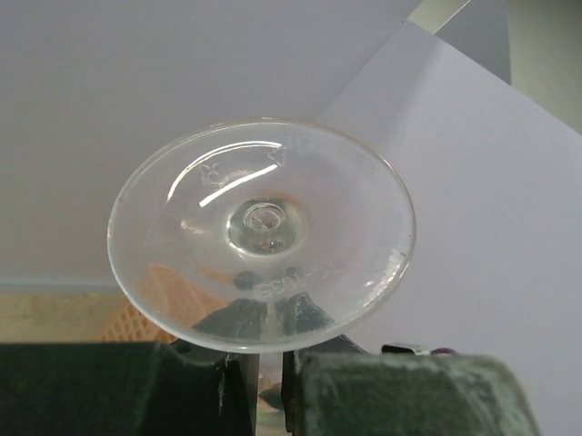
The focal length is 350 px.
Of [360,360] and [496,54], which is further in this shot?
[496,54]

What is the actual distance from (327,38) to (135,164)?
45.0 centimetres

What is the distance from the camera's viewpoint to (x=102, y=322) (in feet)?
2.477

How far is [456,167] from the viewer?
27.86 inches

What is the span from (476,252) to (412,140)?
26.4 cm

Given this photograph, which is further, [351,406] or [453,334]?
[453,334]

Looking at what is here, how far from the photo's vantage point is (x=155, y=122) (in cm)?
61.7

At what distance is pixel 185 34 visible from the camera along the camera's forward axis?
0.537 m

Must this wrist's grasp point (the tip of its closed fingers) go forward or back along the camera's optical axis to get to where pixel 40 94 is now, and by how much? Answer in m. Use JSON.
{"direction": "forward", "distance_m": 0.336}

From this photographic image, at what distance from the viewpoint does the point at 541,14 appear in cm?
183.2

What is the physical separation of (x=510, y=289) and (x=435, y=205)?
0.206 meters

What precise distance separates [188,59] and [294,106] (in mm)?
278

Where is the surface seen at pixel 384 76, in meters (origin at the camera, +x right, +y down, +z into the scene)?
(0.200, -0.327, 0.796)

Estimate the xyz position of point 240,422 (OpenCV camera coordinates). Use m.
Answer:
(-0.010, 0.035, 0.061)

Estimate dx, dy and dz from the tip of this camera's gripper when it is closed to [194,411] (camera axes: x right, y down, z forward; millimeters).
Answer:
(-3, -3, -109)

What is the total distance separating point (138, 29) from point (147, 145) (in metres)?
0.204

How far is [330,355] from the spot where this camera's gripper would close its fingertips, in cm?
11.6

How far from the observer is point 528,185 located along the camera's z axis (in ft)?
2.129

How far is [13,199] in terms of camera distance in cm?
56.6

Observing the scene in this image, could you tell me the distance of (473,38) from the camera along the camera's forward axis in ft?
3.311

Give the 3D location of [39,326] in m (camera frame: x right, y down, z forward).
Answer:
(-0.475, 0.196, 0.648)

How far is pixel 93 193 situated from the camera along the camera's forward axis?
648mm

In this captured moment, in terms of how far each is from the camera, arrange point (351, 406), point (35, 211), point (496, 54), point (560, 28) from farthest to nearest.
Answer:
1. point (560, 28)
2. point (496, 54)
3. point (35, 211)
4. point (351, 406)

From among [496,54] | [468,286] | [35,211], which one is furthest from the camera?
[496,54]

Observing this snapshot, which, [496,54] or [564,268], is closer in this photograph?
[564,268]

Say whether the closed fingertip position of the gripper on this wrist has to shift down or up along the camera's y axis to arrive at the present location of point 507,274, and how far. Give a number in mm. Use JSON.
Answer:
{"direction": "down", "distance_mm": 74}

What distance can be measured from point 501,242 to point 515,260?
0.038 m
